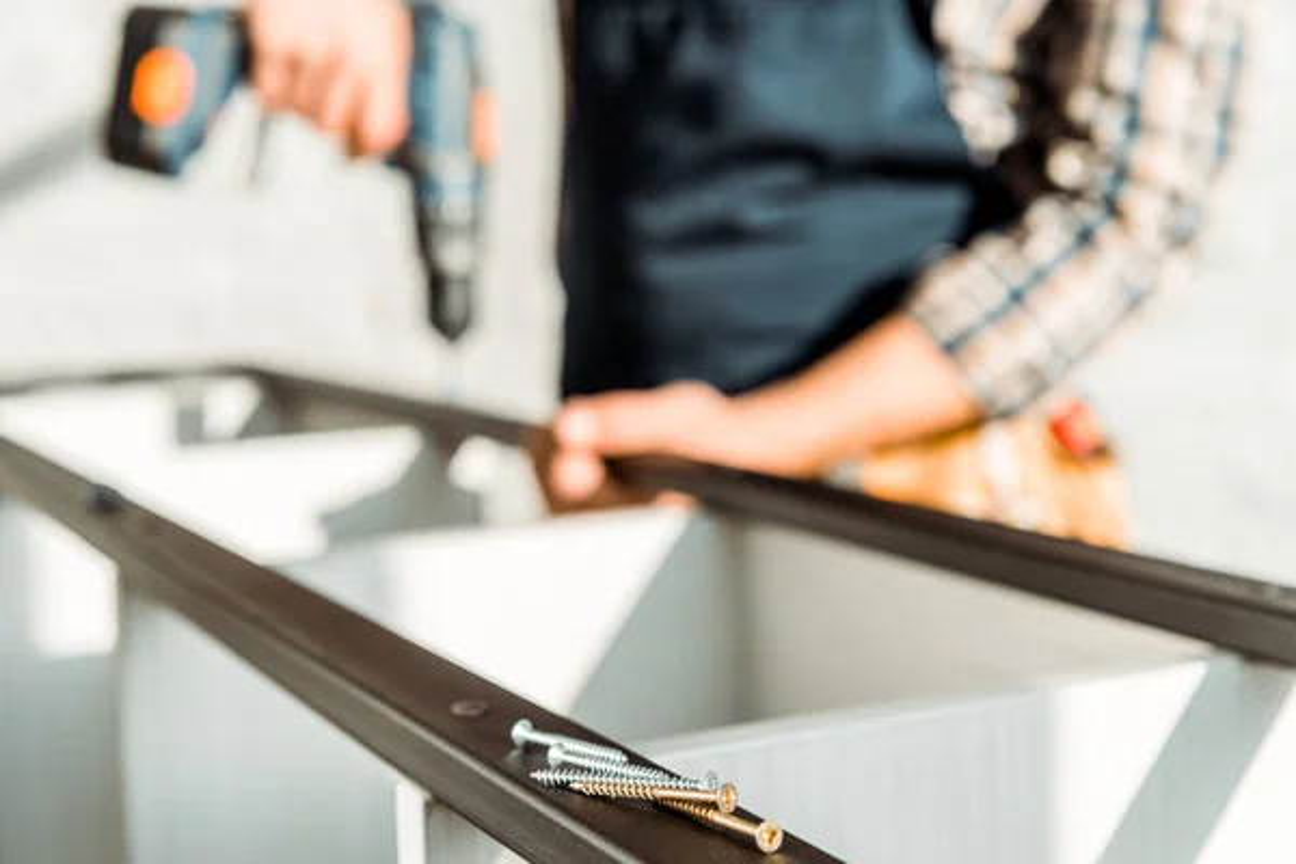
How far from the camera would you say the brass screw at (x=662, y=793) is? ~0.61 metres.
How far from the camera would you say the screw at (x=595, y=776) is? ~0.62 metres.
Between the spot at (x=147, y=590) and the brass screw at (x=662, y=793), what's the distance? ~0.24 metres.
